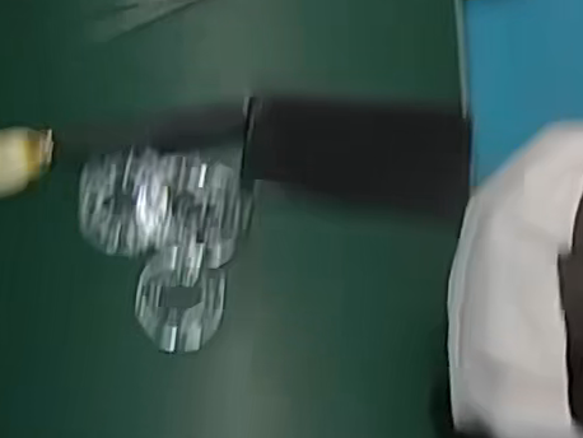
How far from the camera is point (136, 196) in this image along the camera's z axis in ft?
1.839

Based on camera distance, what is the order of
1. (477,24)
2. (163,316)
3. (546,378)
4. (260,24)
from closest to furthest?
1. (546,378)
2. (163,316)
3. (260,24)
4. (477,24)

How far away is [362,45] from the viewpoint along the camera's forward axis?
80.6 centimetres

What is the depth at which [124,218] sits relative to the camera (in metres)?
0.559

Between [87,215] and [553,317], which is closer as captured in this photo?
[553,317]

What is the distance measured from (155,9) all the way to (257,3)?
211mm

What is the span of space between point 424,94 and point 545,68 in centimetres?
73.0

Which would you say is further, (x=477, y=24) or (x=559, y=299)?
(x=477, y=24)

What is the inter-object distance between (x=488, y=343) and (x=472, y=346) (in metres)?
0.014

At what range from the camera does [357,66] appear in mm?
815

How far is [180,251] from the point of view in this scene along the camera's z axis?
560mm

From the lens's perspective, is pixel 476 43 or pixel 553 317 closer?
pixel 553 317

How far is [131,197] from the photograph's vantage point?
1.838ft

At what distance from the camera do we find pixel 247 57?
812 millimetres

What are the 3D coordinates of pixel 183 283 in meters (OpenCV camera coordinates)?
(-0.074, 0.044, 0.558)

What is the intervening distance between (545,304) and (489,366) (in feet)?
0.140

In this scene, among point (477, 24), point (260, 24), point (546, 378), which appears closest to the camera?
point (546, 378)

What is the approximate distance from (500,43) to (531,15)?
74 mm

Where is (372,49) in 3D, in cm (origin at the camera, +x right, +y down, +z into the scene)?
(8.1, -17.0, 80.5)

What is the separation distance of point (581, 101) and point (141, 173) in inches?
43.45

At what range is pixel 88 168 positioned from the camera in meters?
0.569

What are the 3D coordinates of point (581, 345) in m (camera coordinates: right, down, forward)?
(0.118, 0.051, 0.329)

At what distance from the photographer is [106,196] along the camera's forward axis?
56.4 centimetres
